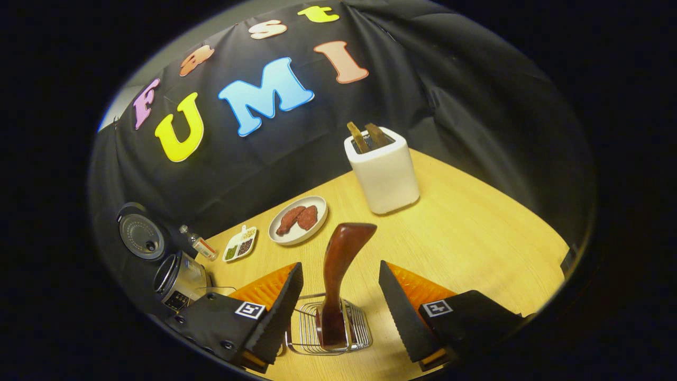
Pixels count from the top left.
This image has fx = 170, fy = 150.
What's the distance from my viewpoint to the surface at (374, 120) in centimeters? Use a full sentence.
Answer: The z-distance from the camera to the surface at (374, 120) is 70.9 cm.
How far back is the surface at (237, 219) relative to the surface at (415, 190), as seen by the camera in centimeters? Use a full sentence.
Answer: Relative to the surface at (415, 190), the surface at (237, 219) is further back by 40.6 cm.
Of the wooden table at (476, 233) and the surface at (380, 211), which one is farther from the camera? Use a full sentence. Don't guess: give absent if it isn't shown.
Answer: Of the surface at (380, 211) and the wooden table at (476, 233), the more distant from the viewpoint is the surface at (380, 211).
